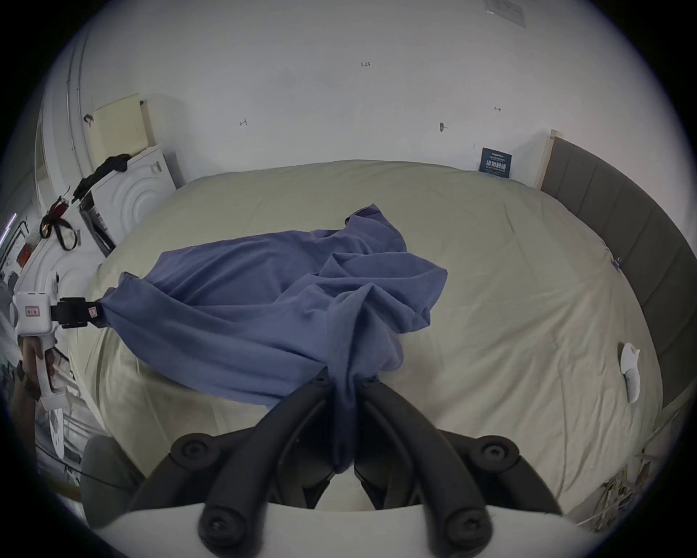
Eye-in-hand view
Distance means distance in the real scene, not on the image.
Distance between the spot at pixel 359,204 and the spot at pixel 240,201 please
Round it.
Around 40 cm

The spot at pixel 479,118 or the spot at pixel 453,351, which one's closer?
The spot at pixel 453,351

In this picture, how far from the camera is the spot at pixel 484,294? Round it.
Around 28 cm

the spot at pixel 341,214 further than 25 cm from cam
Yes

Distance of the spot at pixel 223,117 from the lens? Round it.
Around 75 cm

